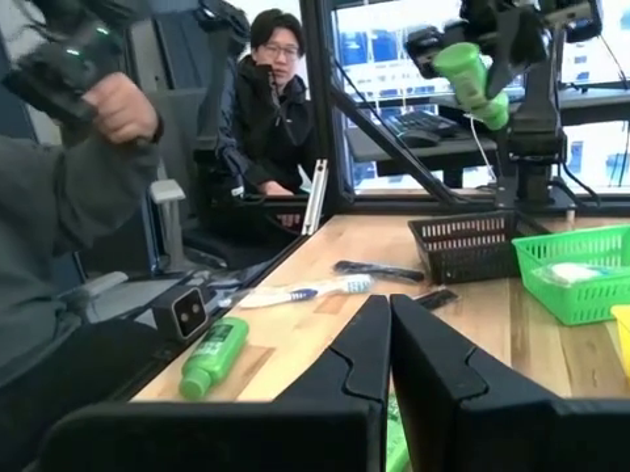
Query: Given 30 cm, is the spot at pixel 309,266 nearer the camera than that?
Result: nope
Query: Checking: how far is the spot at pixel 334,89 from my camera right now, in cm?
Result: About 74.4 cm from the camera.
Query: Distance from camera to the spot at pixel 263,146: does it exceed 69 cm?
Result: yep
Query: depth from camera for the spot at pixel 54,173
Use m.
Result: Looks like 0.574 m.
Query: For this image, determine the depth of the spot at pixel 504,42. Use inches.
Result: About 14.0 in from the camera.
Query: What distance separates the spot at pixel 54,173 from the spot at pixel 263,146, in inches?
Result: Just about 45.1 in.
